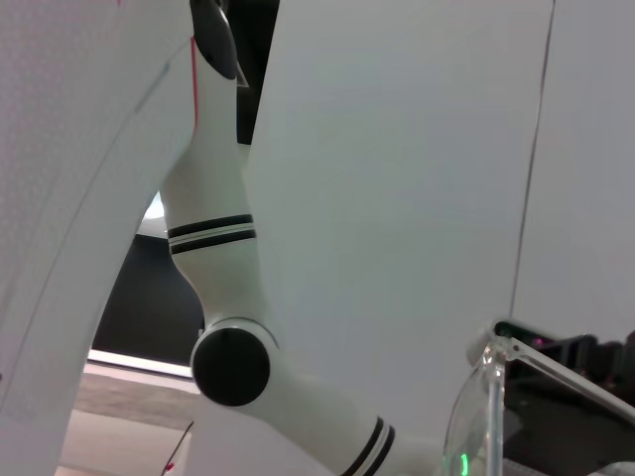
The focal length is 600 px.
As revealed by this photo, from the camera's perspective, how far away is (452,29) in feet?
2.32

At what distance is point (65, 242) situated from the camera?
241 millimetres

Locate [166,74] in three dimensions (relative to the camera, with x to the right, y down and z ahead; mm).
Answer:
(-78, -81, 298)

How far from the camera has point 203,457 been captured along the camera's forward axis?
25.55 inches

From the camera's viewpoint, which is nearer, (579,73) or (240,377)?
(240,377)

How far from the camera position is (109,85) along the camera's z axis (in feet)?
0.80

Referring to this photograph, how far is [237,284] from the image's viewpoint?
1.474 feet

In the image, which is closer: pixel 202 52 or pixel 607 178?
pixel 202 52

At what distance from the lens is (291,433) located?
0.46 meters

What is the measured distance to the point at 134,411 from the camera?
8.445ft

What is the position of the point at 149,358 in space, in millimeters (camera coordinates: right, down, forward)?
(-841, 573, 2904)

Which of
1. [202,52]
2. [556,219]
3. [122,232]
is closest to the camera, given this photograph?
[122,232]

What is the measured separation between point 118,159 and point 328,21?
51.6 centimetres

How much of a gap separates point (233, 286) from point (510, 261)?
1.108 ft

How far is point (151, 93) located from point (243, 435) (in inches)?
18.05

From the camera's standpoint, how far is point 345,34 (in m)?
0.72

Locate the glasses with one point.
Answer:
[488, 388]
